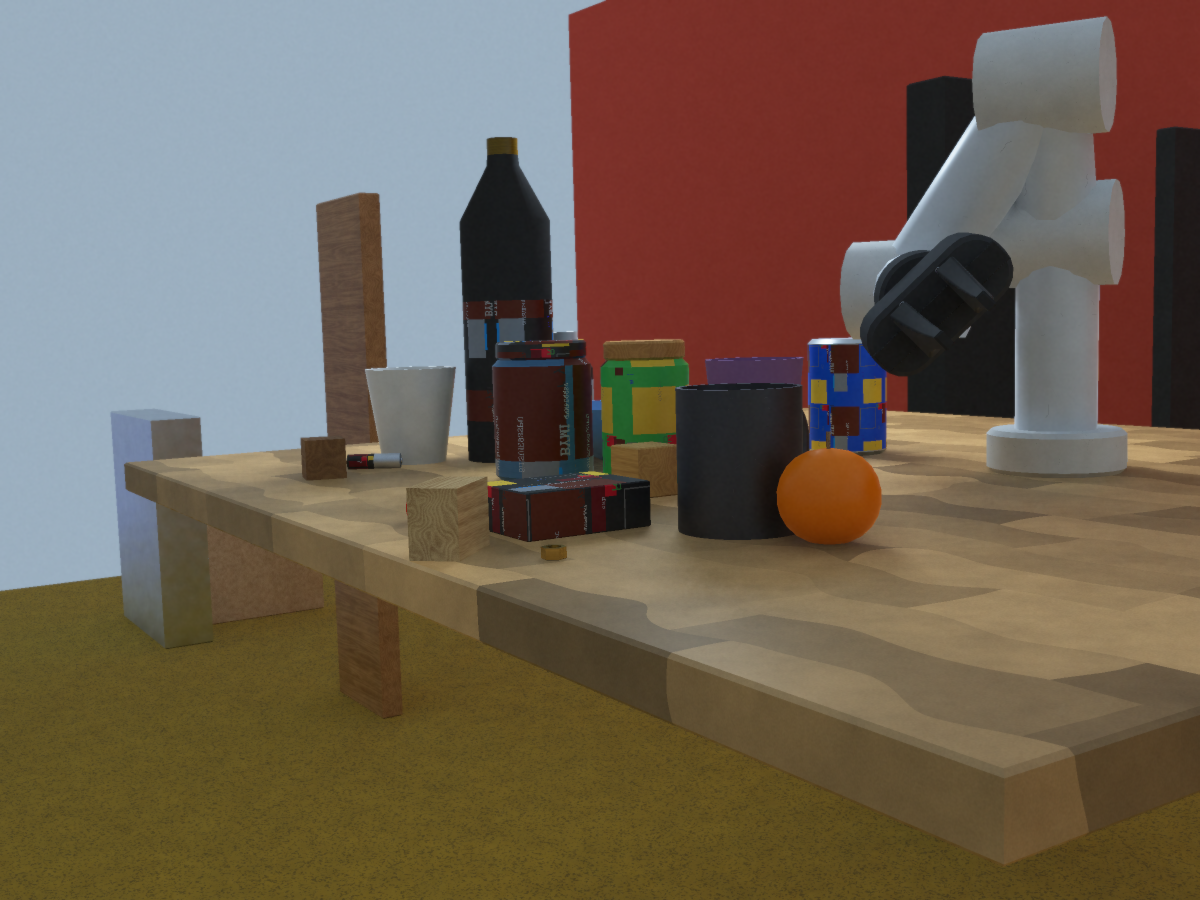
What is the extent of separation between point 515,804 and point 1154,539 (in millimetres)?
2053

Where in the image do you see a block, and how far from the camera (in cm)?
[648, 465], 94.3 cm

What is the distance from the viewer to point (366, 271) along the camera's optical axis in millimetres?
3076

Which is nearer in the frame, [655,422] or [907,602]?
[907,602]

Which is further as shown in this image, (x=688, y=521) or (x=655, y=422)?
(x=655, y=422)

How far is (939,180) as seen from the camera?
1.00 m

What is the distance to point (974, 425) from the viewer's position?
1.47 metres

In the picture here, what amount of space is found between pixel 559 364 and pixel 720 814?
1.71 metres

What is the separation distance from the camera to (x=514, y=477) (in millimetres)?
1043

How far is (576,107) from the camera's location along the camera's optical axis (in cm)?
627.4

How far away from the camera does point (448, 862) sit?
2327mm

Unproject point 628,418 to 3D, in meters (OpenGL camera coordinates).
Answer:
(0.022, 0.025, -0.996)

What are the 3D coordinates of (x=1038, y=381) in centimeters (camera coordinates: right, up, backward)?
(35.2, 5.5, -101.4)

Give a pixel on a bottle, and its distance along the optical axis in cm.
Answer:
[501,281], 119.4 cm

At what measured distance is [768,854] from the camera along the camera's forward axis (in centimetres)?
232.3

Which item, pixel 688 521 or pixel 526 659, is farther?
pixel 688 521

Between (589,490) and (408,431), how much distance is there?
45.7 centimetres

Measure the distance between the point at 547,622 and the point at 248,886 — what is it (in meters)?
1.90

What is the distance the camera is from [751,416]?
0.75 meters
